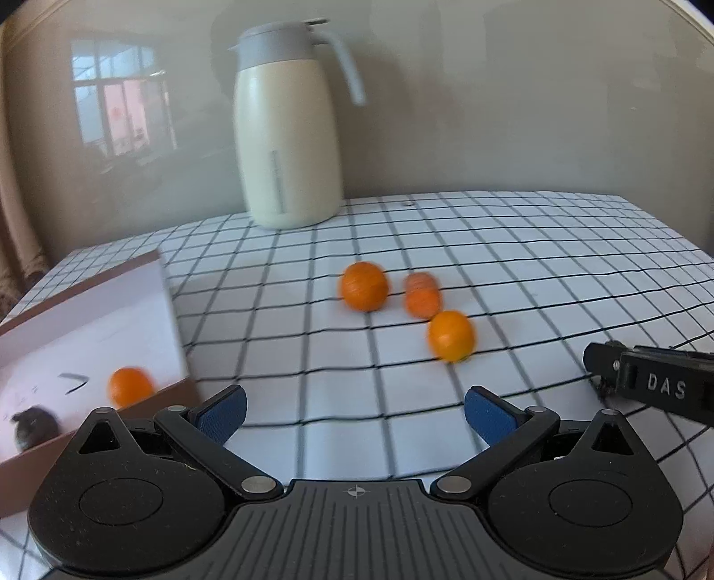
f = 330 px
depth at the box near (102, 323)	26.2 cm
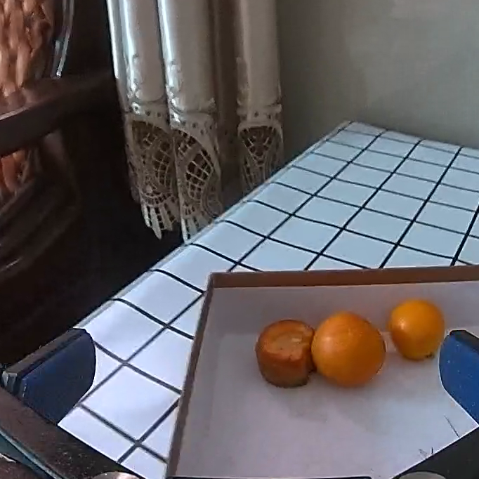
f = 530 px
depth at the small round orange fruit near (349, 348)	25.2 cm
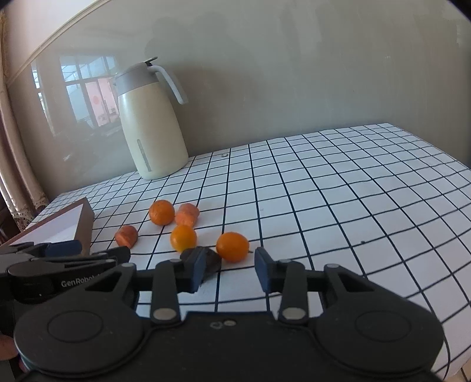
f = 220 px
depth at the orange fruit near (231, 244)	21.4 cm
